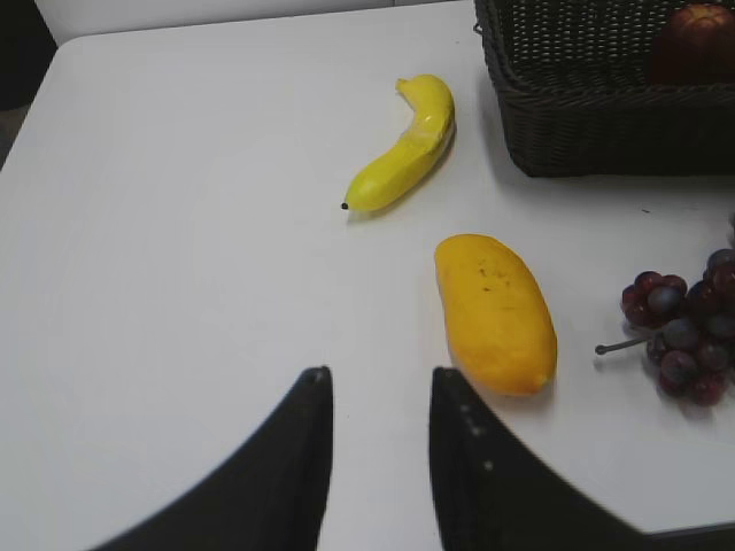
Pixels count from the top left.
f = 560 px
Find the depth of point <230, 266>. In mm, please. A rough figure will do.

418 mm.

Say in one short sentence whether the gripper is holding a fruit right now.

No, the gripper is not holding a fruit.

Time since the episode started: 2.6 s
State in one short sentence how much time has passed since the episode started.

2.6 seconds have passed since the episode started.

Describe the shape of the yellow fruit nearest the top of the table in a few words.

Long and curved

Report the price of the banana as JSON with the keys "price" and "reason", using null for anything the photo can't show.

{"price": null, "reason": "The photo does not show what the banana cost."}

